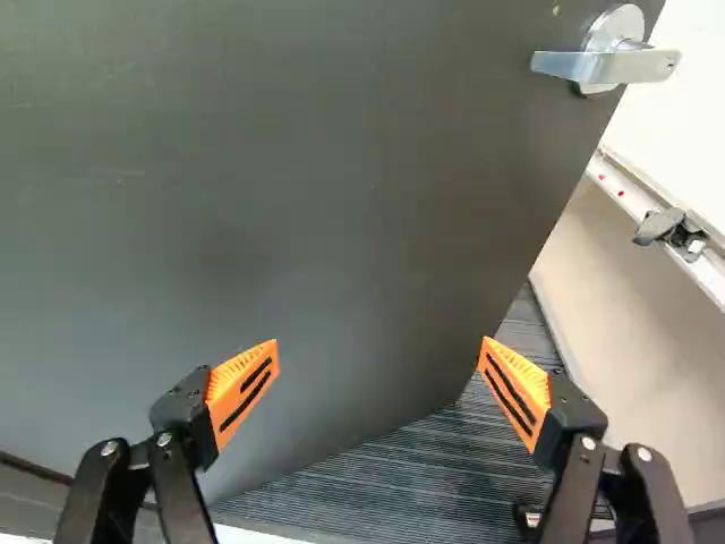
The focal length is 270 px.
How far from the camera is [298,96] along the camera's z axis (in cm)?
21.8

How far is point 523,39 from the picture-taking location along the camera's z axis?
25.1cm

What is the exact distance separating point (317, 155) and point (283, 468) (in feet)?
2.87

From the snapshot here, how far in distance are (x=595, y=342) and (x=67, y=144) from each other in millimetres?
1378

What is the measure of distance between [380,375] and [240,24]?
58.3cm

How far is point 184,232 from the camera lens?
0.25m

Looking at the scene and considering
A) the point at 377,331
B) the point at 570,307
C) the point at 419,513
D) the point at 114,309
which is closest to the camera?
the point at 114,309

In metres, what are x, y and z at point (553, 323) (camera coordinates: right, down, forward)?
(0.792, 0.168, 1.182)

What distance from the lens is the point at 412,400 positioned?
0.79 meters

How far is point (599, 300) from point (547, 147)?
37.73 inches

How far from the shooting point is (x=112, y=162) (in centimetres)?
20.0

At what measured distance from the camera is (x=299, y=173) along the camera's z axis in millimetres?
259

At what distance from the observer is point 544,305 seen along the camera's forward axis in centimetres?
125.4

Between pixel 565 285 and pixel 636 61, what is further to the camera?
pixel 565 285

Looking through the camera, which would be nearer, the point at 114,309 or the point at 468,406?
the point at 114,309

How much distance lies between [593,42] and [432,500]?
104.5 centimetres

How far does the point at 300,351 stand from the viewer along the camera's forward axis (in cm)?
44.4

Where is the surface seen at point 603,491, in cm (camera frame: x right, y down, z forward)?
(9.2, 8.3, 10.5)

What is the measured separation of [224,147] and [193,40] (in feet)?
0.23

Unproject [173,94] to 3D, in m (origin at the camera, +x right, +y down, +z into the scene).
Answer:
(-0.142, -0.136, 0.189)

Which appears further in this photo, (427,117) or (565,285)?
(565,285)

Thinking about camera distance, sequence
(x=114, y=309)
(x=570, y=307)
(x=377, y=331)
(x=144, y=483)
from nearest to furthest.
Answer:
(x=144, y=483) < (x=114, y=309) < (x=377, y=331) < (x=570, y=307)

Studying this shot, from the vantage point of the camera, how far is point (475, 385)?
3.451 ft
